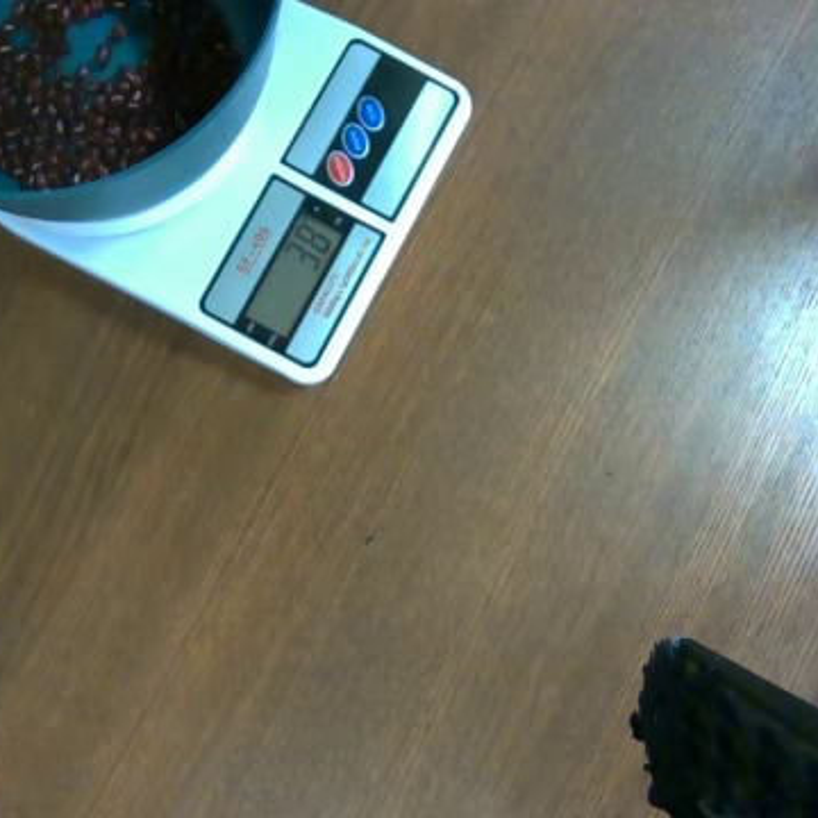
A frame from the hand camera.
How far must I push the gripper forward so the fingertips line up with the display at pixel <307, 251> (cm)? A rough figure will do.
24 cm
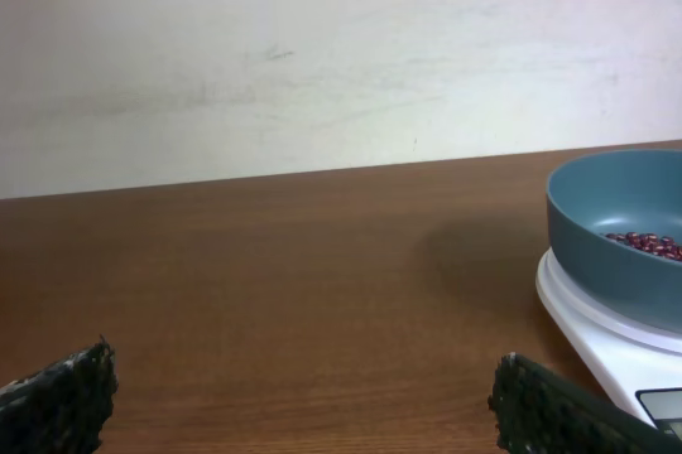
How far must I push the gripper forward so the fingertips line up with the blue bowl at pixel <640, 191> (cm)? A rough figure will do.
25 cm
